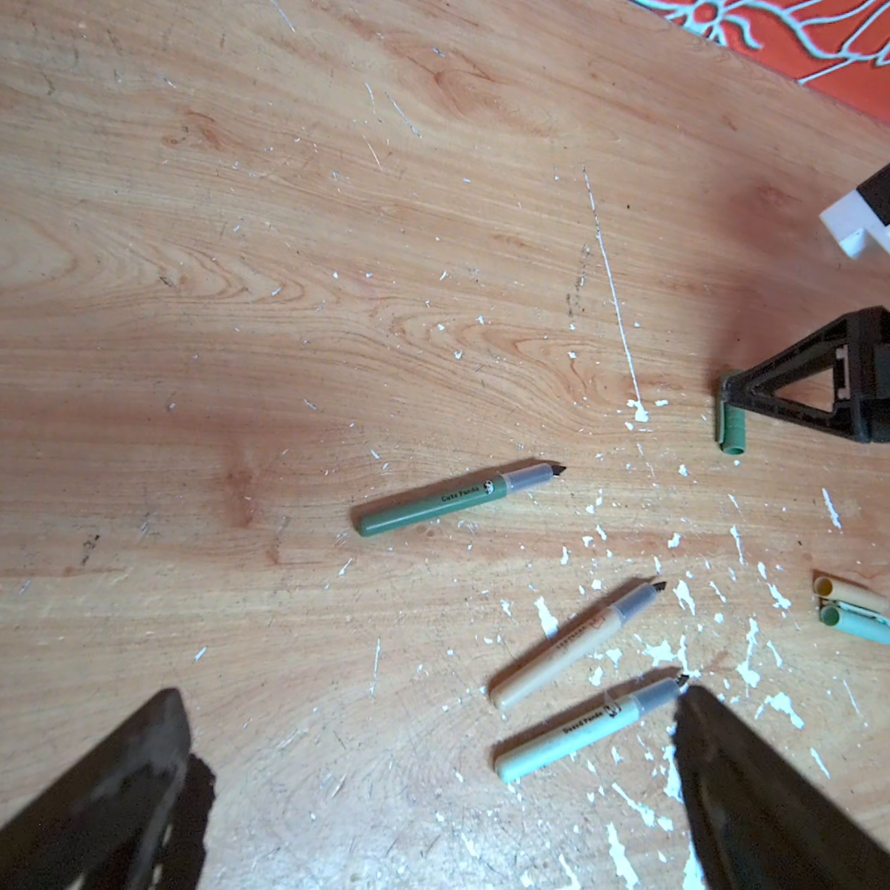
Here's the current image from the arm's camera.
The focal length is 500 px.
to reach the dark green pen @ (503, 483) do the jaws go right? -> yes
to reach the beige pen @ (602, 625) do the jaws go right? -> yes
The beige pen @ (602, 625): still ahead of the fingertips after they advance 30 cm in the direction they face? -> no
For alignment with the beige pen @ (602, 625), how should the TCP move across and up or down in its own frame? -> 3.7 in right, 4.6 in down
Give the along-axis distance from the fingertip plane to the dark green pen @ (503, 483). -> ~6.4 in
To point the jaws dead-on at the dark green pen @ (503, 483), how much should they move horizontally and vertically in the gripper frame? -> 1.7 in right, 2.2 in down
